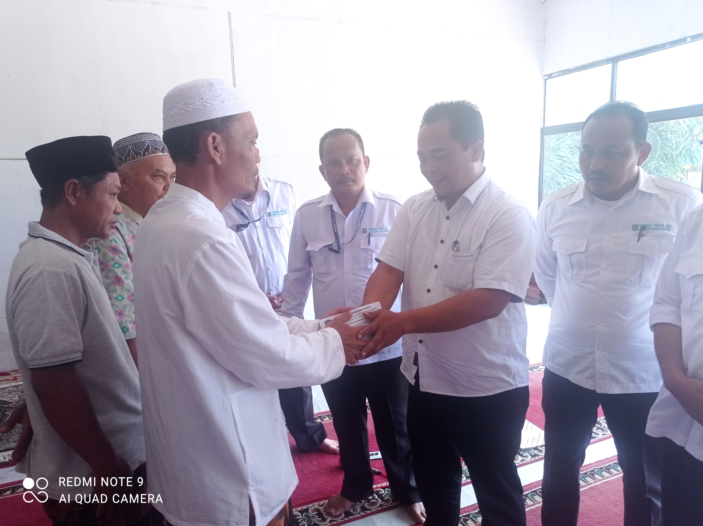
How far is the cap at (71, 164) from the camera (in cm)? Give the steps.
Edge pixels: (30, 168), (113, 149)
Physical size ≈ 20.1 cm
Size in the image = √((113 − 30)² + (168 − 149)²) = 85 px
Focal length ≈ 570 px
Distance = focal length × physical size / size in the image = 570 × 20.1 / 85 = 134.8 cm
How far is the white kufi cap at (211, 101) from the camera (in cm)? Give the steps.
Edge pixels: (162, 125), (248, 106)
Physical size ≈ 19.9 cm
Size in the image = √((248 − 162)² + (125 − 106)²) = 88 px
Distance = focal length × physical size / size in the image = 570 × 19.9 / 88 = 128.9 cm
